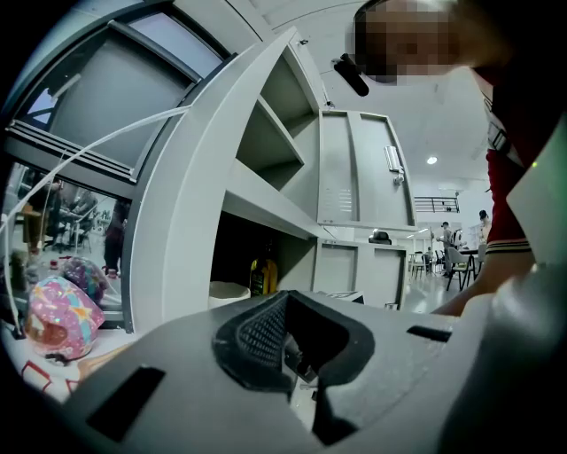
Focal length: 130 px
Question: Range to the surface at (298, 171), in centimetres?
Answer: 38.8 cm

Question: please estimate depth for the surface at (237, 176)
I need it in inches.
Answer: 4.0 in

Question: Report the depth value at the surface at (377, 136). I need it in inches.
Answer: 13.1 in

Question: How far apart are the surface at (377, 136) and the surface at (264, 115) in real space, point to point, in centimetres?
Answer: 36.6 cm

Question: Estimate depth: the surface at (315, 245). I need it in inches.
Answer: 12.1 in

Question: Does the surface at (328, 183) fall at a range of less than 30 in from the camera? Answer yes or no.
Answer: yes

